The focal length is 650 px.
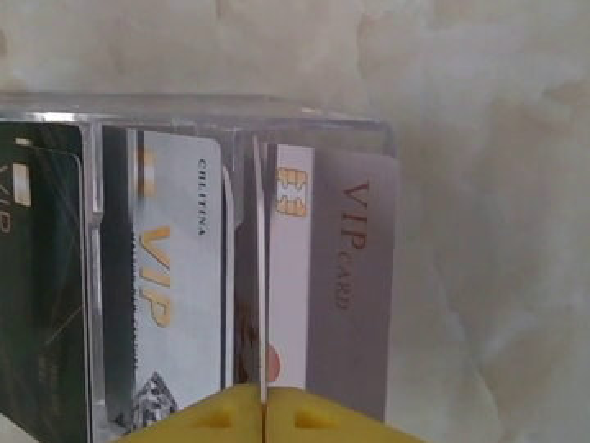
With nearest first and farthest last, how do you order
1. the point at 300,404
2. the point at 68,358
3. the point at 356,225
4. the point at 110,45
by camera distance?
the point at 300,404
the point at 356,225
the point at 68,358
the point at 110,45

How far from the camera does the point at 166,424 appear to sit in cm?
7.9

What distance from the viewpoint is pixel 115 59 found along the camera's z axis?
190mm

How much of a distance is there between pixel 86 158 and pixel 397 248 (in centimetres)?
10.7

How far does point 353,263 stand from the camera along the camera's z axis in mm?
150

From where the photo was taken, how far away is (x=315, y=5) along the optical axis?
0.635ft

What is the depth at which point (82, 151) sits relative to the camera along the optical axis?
15.1 centimetres

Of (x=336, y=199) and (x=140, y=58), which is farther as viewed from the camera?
(x=140, y=58)

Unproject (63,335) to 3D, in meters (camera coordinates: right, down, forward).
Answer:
(-0.061, 0.030, 0.167)

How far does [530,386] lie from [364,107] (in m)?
0.114

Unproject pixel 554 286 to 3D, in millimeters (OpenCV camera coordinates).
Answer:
(88, 22, 224)

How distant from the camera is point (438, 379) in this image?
0.746 ft

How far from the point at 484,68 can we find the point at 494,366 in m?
0.102

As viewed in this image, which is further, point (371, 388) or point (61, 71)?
point (61, 71)

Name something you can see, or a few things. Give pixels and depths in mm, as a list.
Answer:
- mauve card [353,269]: 150 mm
- dark card [35,286]: 172 mm
- grey card [177,269]: 158 mm
- thin credit card [263,269]: 154 mm

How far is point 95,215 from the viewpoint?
155mm

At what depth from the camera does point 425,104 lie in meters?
0.204

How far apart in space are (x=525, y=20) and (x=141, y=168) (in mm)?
128
